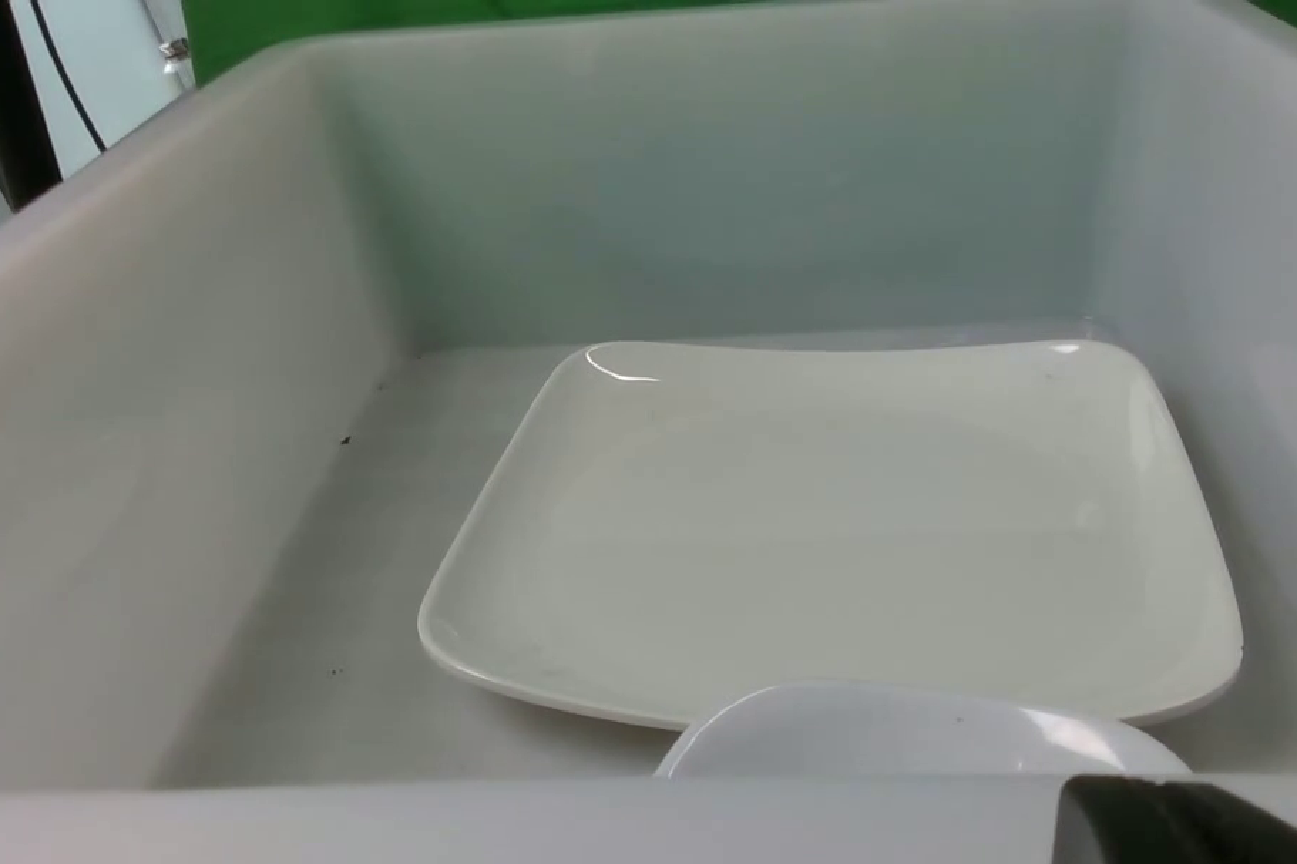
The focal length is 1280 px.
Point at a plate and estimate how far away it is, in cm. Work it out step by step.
Pixel: (910, 517)
Edge pixels: (458, 535), (1213, 532)
Span in the image = √((1213 − 458)² + (535 − 532)²) = 755 px
True span ≈ 25.3 cm
Distance = focal length × true span / span in the image = 1280 × 25.3 / 755 = 42.9 cm
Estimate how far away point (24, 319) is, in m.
0.338
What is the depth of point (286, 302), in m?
0.502
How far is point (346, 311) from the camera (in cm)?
56.2
